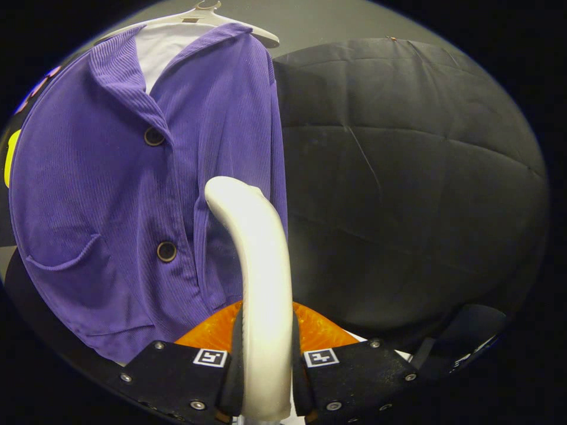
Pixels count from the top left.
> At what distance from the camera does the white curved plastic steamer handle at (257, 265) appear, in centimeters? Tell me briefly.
Roughly 11.7 cm.
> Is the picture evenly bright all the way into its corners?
No, the corners are black.
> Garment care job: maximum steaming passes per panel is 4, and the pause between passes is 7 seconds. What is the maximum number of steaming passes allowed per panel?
The maximum is 4 passes per panel.
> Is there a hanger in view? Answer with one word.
Yes
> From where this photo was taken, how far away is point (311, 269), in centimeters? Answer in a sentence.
Its depth is about 71.3 cm.
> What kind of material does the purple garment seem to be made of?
It seems to be made of a ribbed fabric like corduroy.
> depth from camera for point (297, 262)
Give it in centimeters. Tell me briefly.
Roughly 74.9 cm from the viewpoint.
